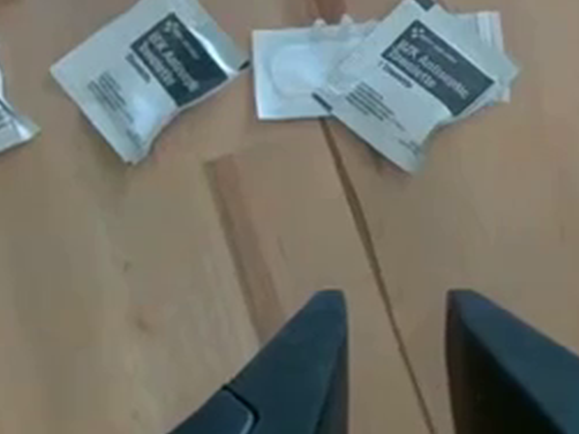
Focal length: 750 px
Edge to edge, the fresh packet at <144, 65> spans 2.2 in.
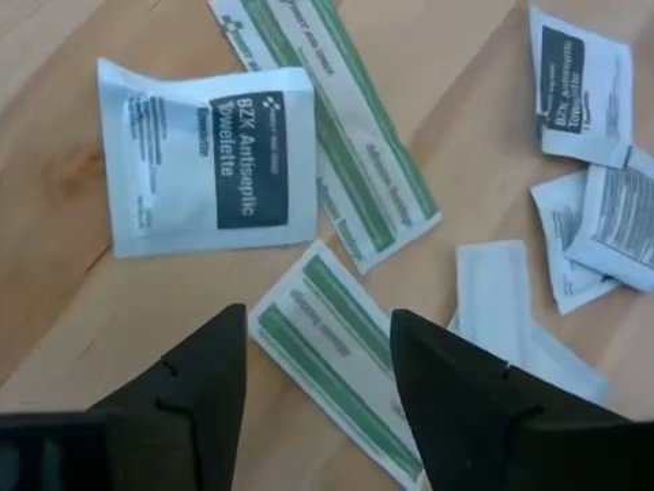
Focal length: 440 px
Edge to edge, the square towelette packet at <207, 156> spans 2.2 in.
